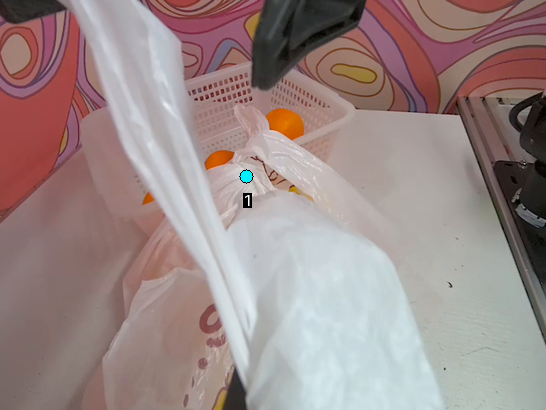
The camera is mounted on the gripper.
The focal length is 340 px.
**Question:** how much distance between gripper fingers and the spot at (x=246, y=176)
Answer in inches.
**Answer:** 8.5

